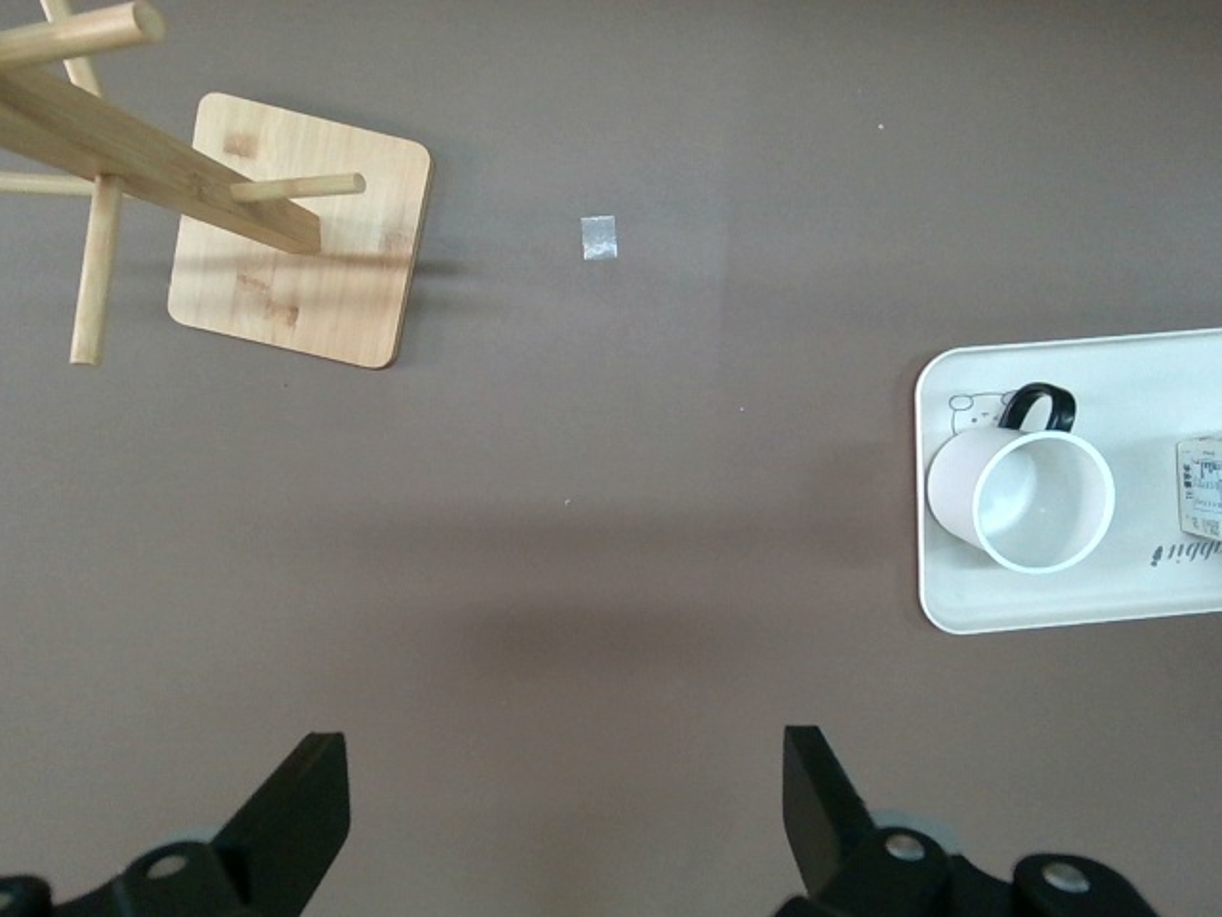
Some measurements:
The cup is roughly ten centimetres across.
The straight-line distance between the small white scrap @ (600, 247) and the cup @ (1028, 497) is thirty-eight centimetres.
